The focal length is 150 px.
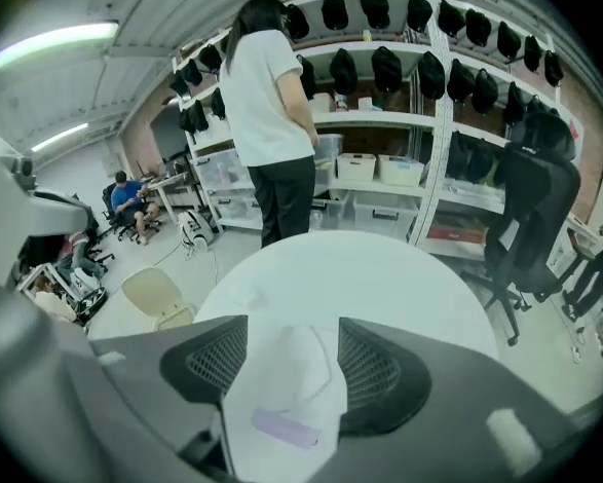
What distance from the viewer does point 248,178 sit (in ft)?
3.947

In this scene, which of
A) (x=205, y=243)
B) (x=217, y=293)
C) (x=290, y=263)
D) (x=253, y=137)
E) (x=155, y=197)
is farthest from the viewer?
(x=155, y=197)

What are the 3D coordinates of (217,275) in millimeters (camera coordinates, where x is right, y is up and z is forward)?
(-712, -293, 1186)

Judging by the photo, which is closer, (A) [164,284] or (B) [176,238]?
(A) [164,284]

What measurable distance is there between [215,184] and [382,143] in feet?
5.277

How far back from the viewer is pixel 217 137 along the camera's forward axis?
104.5 cm

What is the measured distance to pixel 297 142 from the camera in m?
0.549

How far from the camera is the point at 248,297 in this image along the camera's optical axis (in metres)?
0.240

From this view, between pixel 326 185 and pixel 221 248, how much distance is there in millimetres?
1214

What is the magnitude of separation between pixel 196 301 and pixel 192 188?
2197 mm

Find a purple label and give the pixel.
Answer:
(287, 430)

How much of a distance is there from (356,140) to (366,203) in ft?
2.455

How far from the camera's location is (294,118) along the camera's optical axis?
1.617 feet

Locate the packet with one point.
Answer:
(289, 387)

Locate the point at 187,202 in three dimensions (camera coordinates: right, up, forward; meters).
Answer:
(-2.299, 0.790, 2.628)

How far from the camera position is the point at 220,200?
144.3 cm

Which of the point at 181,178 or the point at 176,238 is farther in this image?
the point at 181,178

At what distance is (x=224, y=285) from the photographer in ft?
0.885

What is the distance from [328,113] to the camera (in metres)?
0.746
